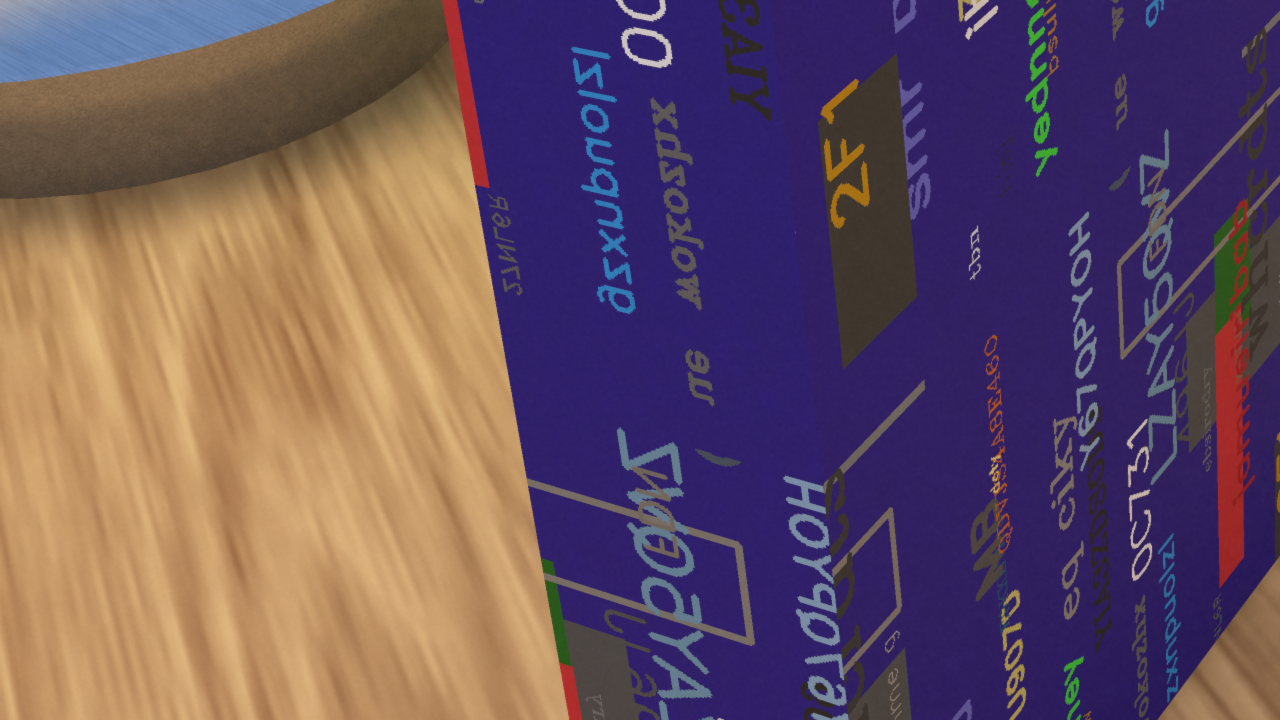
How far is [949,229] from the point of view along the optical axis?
40.3 centimetres

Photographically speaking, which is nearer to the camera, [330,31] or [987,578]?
[987,578]

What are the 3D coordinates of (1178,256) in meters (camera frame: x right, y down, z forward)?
(0.089, -0.017, 0.474)

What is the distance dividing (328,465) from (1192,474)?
19.9 centimetres

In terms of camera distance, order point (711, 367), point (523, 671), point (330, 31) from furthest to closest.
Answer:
point (330, 31), point (523, 671), point (711, 367)

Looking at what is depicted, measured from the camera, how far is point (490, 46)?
1.251 ft

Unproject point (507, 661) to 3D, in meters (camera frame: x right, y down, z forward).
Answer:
(-0.025, 0.058, 0.552)

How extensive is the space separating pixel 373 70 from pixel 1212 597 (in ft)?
0.999

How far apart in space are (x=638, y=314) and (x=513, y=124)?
0.101 feet

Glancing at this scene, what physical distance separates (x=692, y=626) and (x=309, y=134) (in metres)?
0.353

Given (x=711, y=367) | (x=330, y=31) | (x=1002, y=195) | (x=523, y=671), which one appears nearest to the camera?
(x=711, y=367)

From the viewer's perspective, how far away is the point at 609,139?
37.8cm

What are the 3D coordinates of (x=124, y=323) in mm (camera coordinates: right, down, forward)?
(-121, -9, 677)

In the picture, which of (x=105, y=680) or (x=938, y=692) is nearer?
(x=938, y=692)

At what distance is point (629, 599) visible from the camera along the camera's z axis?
425 mm

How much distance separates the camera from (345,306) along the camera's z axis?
2.201 feet

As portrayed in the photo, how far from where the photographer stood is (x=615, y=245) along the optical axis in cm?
38.7

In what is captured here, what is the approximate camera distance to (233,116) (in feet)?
2.368

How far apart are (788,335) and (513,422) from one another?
0.815ft

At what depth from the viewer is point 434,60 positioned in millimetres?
773

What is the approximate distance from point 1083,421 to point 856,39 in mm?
110

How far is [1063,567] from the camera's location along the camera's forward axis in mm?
463

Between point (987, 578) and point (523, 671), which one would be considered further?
point (523, 671)
